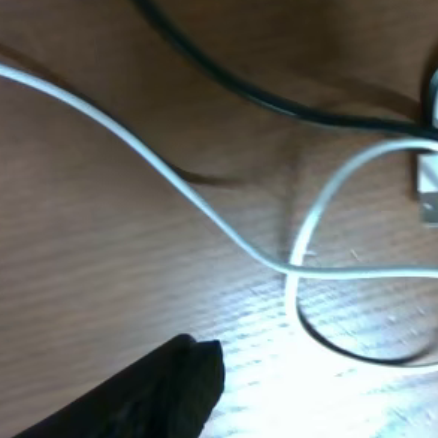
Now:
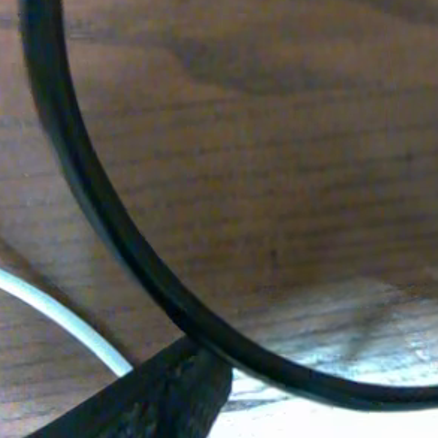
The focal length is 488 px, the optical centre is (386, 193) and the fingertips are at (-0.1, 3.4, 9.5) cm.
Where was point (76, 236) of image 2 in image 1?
[96, 64]
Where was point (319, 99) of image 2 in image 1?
out of view
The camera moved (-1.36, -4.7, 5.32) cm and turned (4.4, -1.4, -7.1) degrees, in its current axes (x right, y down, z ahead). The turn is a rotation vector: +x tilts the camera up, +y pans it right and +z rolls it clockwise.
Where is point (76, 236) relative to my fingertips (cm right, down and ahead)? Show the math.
Match in image 1: (96, 64)
Lens distortion: small
Without the rotation = (96, 64) rotated by (-4.4, 1.4, 7.1) degrees = (133, 72)
Shift in y = 72 - 236 = -164 px
Pixels from centre = 72 - 193 = -121 px
Depth = (focal length · move down - pixels from centre · move ahead) / shift = (488 · (-4.7) - (-121) · 5.32) / (-164) = (-2293.6 - (-643.72)) / (-164) = -1649.88 / (-164) = 10.1 cm
Right of the camera = (x - centre x) · depth / focal length = (76 - 386) · 10.1 / 488 = -6.4 cm
Down from the camera = (y - centre y) · depth / focal length = (236 - 193) · 10.1 / 488 = 0.9 cm
From the fingertips = (right, down, depth) - fingertips = (-6.4, 0.9, 10.1) - (-0.1, 3.4, 9.5) = (-6.3, -2.5, 0.6) cm
Is that point where the fingertips would close? no
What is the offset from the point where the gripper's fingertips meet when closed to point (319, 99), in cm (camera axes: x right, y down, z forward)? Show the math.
Match in image 1: out of view, so can't triangulate
Depth ≈ 11.2 cm
Right of the camera = (x - centre x) · depth / focal length = (319 - 386) · 11.2 / 488 = -1.5 cm
Down from the camera = (y - centre y) · depth / focal length = (99 - 193) · 11.2 / 488 = -2.2 cm
From the fingertips = (right, down, depth) - fingertips = (-1.5, -2.2, 11.2) - (-0.1, 3.4, 9.5) = (-1.4, -5.6, 1.7) cm
Is that point where the fingertips would close? no
